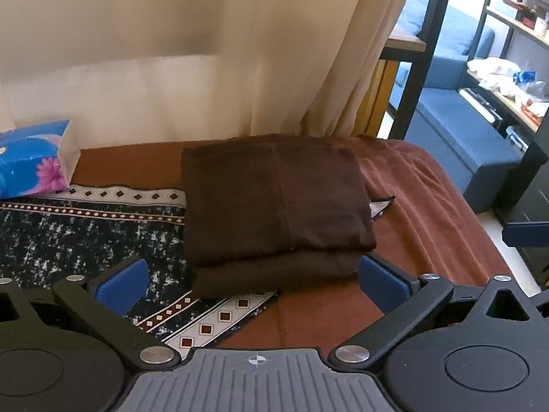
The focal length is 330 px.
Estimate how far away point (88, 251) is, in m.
0.292
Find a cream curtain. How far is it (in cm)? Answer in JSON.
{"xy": [152, 10], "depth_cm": 32.2}
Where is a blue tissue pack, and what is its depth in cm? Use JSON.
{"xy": [23, 166], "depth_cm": 30.5}
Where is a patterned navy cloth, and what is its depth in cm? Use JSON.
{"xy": [18, 246], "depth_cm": 28.5}
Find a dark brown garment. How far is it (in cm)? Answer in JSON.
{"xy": [277, 206], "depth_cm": 31.1}
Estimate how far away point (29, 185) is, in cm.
32.2
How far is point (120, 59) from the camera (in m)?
0.361
